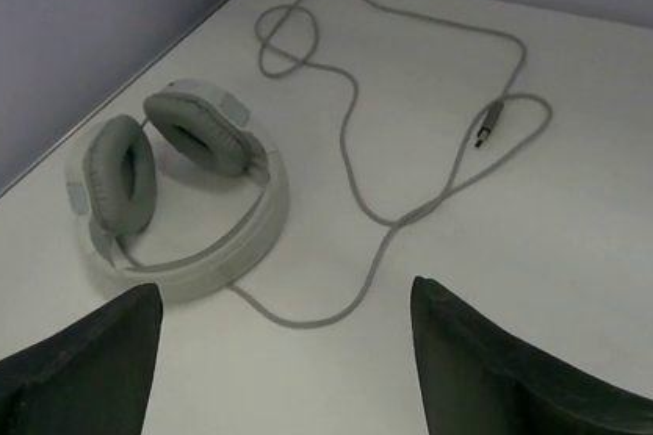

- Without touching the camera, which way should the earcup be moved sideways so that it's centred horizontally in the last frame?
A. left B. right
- B
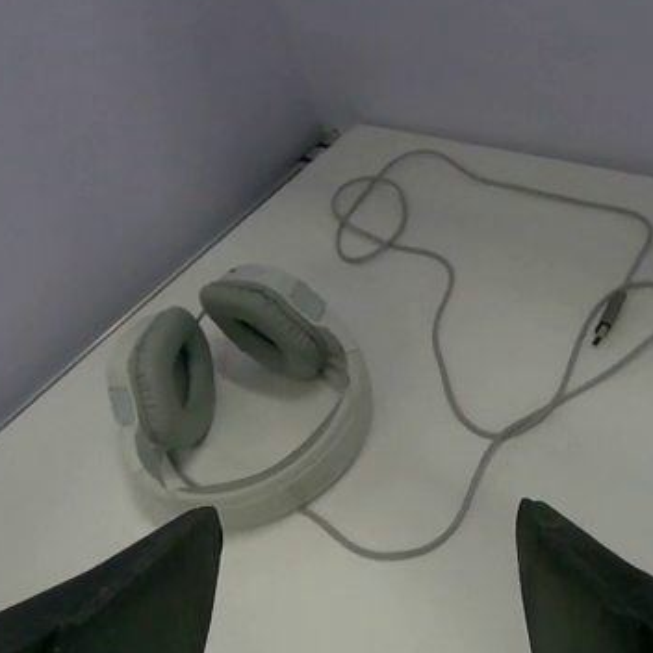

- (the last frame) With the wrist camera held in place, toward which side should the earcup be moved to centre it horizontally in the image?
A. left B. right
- B
